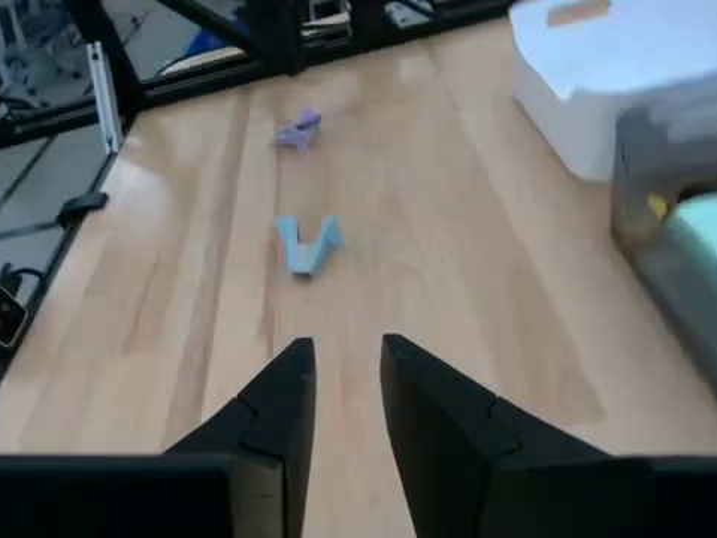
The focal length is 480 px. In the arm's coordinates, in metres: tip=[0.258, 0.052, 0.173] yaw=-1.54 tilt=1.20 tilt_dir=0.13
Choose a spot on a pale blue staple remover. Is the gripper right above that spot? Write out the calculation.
Pale blue staple remover: at (308, 250)
Spot straight below the gripper: below the picture
Offset right in the picture ≈ -0.044 m
Offset up in the picture ≈ 0.224 m
Picture right, in the arm's axes = (cos(yaw), sin(yaw)) = (cos(-1.54), sin(-1.54)) = (0.031, -1.000)
Picture up, in the arm's axes = (-sin(yaw), cos(yaw)) = (1.000, 0.031)
Move = offset right × picture right + offset up × picture up = -0.044 × (0.031, -1.000) + 0.224 × (1.000, 0.031) = (0.223, 0.051) m
Target = tip + move = (0.258, 0.052) + (0.223, 0.051) = (0.481, 0.103) m
Length of the move = √(0.223² + 0.051²) = 0.229 m
Lined up (within 0.02 m)? 0.229 ≥ 0.02, so no
